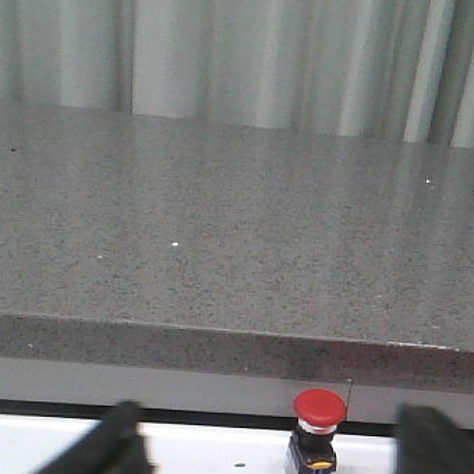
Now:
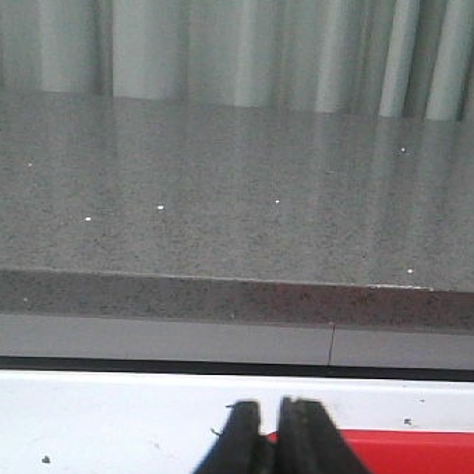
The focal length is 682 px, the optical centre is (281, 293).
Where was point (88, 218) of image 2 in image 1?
[100, 255]
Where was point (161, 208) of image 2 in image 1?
[175, 245]
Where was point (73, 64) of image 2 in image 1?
[92, 80]
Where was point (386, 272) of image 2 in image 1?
[409, 327]
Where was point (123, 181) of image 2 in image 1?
[138, 213]
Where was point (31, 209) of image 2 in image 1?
[41, 244]
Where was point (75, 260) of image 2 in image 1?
[84, 305]
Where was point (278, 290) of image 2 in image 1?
[294, 345]
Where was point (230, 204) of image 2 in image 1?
[248, 241]
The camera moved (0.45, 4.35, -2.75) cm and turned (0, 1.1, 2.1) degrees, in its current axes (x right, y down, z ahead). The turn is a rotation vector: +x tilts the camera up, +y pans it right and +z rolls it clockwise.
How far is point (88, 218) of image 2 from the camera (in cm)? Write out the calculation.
Same point in image 1: (100, 255)
Lens distortion: small
Corrected for the turn = (100, 255) rotated by (0, -1.1, -2.1) degrees = (85, 262)
Parallax in y = 262 − 218 = 44 px
Pixels from centre = 262 − 293 = -31 px
Depth = (focal length × move down − pixels from centre × move ahead) ÷ parallax = (682 × 4.35 − (-31) × (-2.75)) ÷ 44 = (2966.7 − 85.25) ÷ 44 = 2881.45 ÷ 44 = 65.5 cm
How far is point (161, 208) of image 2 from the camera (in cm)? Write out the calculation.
Same point in image 1: (175, 245)
Lens distortion: small
Corrected for the turn = (175, 245) rotated by (0, -1.1, -2.1) degrees = (160, 249)
Parallax in y = 249 − 208 = 41 px
Pixels from centre = 249 − 293 = -44 px
Depth = (focal length × move down − pixels from centre × move ahead) ÷ parallax = (682 × 4.35 − (-44) × (-2.75)) ÷ 41 = (2966.7 − 121) ÷ 41 = 2845.7 ÷ 41 = 69.4 cm
